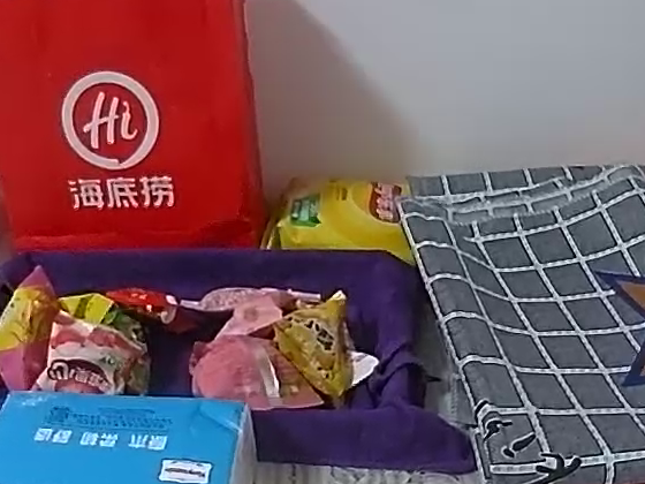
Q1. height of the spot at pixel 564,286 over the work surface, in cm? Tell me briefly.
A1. Its height is 2.9 cm.

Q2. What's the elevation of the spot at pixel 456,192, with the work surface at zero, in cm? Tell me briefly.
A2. Its height is 6.0 cm.

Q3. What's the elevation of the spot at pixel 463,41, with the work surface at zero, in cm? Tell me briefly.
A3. Its height is 18.0 cm.

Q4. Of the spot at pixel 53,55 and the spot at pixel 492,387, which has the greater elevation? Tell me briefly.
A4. It's the spot at pixel 53,55.

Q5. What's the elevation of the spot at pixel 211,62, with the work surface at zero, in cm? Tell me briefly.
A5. Its height is 19.5 cm.

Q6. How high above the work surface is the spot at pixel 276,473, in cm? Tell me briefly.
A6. Its height is 0.0 cm.

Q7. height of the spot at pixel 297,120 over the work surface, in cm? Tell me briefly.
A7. Its height is 10.4 cm.

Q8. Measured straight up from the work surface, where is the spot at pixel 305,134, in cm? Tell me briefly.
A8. It's 8.9 cm up.

